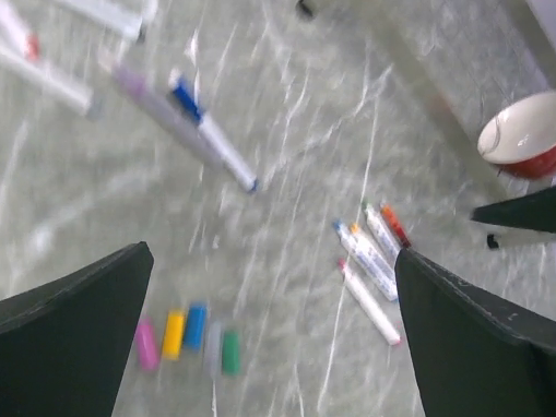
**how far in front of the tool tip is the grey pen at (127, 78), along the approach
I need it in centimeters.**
19.2 cm.

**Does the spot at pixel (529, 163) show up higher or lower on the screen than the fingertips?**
Higher.

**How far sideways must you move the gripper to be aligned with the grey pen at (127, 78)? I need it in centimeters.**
Left 11.7 cm.

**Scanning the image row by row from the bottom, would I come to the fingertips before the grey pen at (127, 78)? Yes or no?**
Yes.

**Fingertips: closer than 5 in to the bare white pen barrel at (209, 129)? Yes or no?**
No.

